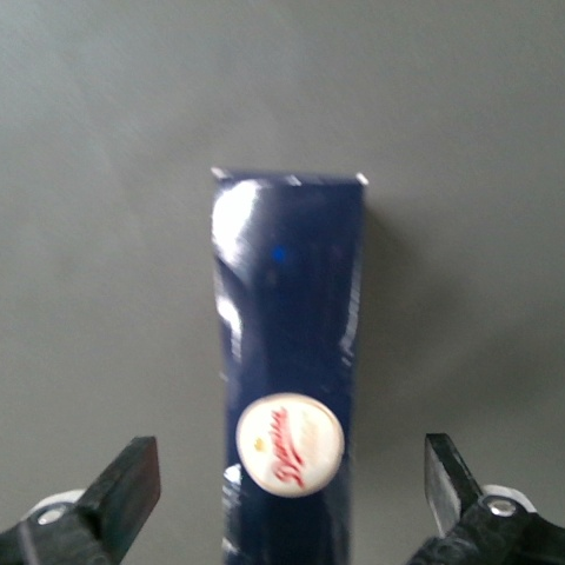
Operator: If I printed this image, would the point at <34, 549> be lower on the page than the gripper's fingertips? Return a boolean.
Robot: True.
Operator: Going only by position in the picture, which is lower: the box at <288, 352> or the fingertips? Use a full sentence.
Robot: In the picture, the fingertips appear lower than the box at <288, 352>.
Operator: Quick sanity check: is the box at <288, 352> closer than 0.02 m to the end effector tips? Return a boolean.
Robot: false
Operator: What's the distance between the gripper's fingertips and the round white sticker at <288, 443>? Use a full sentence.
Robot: The round white sticker at <288, 443> is located 2 cm from the end effector's fingertips.
